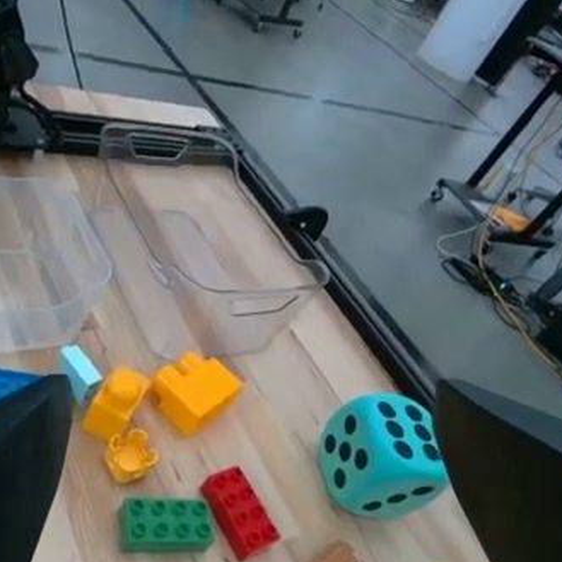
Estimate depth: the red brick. 42.3 cm
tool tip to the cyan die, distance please 37.5 cm
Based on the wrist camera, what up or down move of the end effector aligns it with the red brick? down 24.0 cm
